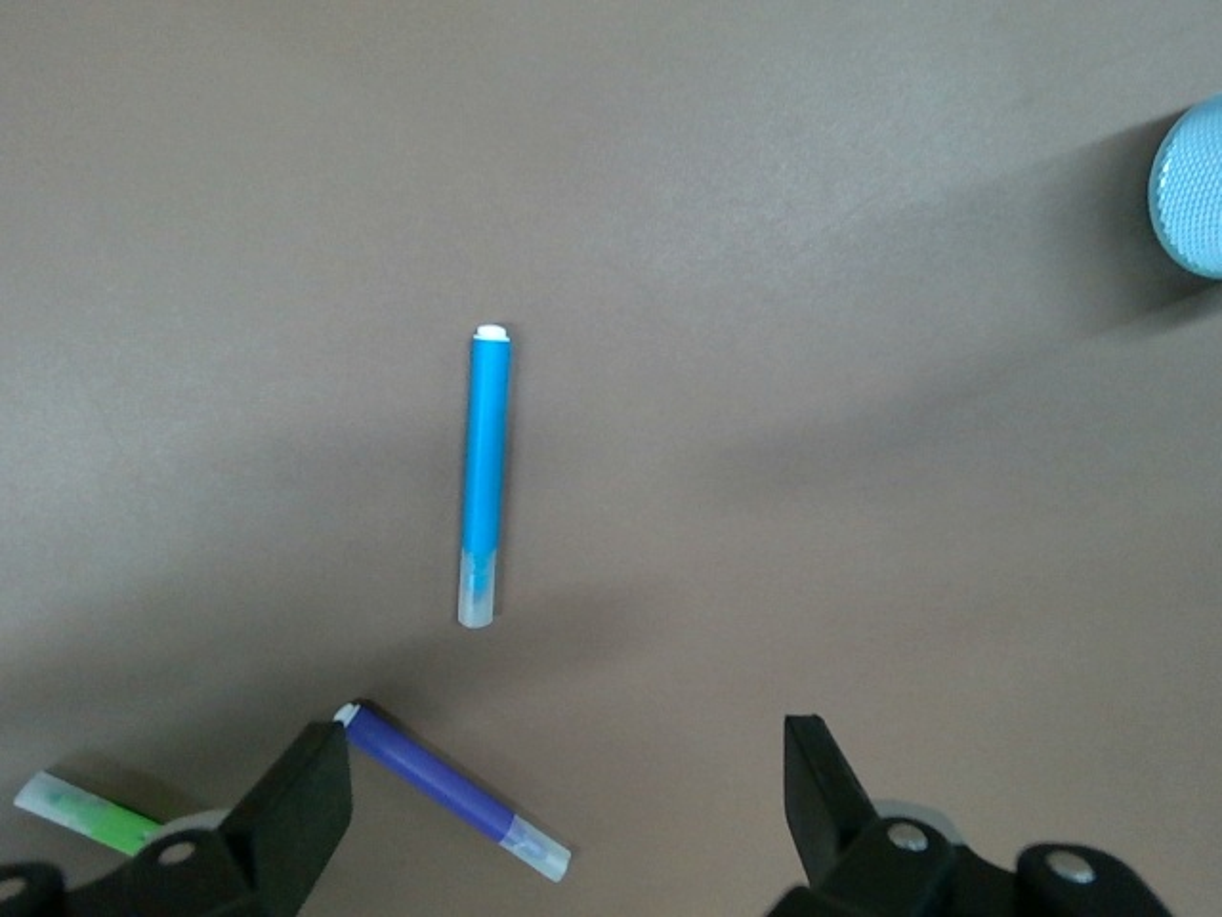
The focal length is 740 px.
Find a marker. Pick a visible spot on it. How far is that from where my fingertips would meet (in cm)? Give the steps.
Where the fingertips would meet: pixel (566, 730), depth: about 16.4 cm
Marker: pixel (371, 734), depth: about 33.3 cm
Ahead = object depth - fingertip depth = 33.3 - 16.4 = 16.9 cm
Right of the fingertips: about -10.0 cm
Down from the fingertips: about 6.4 cm
Distance = sqrt(ahead^2 + right^2 + down^2) = sqrt(16.9^2 + (-10.0)^2 + 6.4^2) = 20.7 cm
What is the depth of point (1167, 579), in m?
0.359
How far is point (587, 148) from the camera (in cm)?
30.9
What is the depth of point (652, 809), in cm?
36.2
